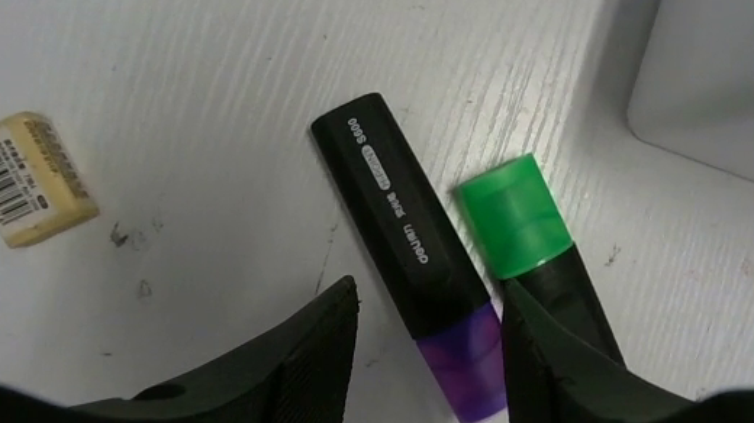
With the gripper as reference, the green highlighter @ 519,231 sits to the right.
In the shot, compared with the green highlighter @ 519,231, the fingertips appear lower.
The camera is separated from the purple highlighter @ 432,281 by 170 millimetres.
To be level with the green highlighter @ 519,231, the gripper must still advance 27 millimetres.
